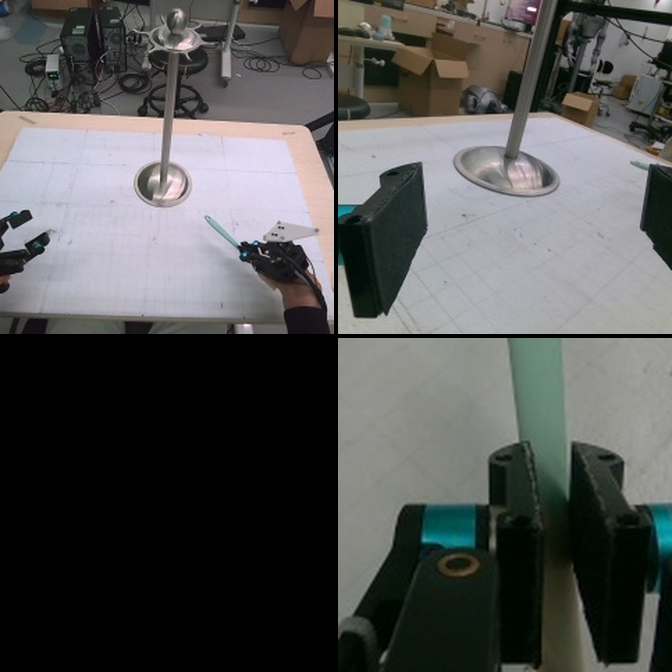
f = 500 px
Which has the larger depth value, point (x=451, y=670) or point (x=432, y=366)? point (x=432, y=366)
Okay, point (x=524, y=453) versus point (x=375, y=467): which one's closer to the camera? point (x=524, y=453)
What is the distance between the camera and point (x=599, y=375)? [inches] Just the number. 6.9
